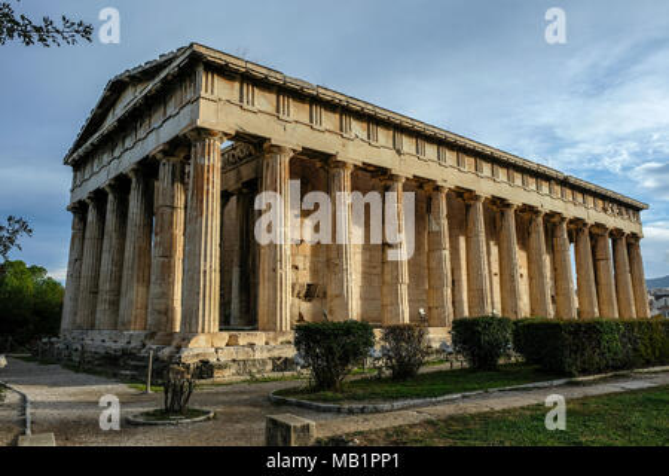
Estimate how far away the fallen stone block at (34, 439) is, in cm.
494.9
